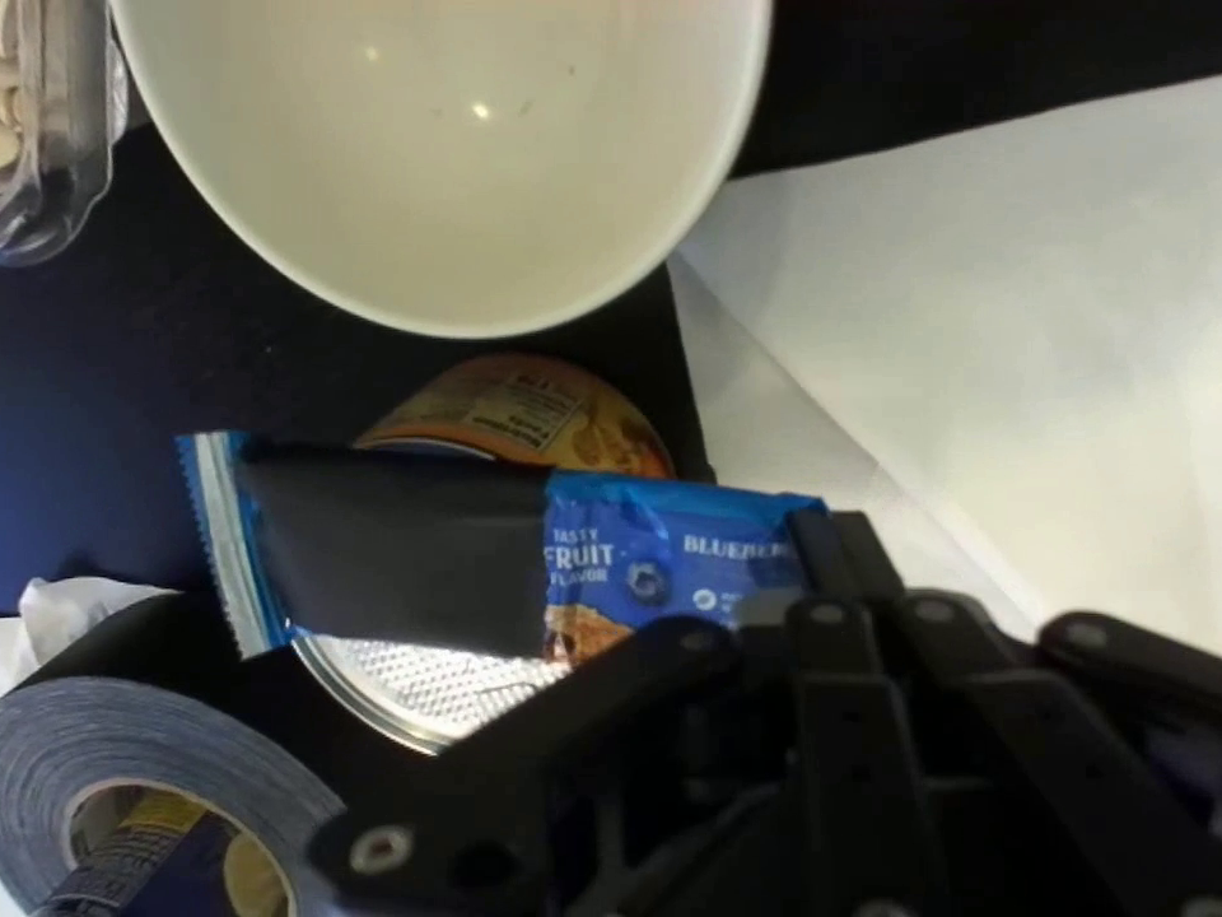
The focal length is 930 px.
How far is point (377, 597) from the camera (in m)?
0.19
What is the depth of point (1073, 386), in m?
0.22
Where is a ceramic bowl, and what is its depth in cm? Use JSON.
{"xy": [455, 166], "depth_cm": 20.4}
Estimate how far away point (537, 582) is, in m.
0.18
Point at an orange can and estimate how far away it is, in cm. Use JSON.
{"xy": [532, 409], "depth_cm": 21.4}
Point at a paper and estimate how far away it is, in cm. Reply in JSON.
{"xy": [1115, 357], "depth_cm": 21.6}
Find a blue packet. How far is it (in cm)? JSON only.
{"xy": [491, 552], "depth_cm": 17.7}
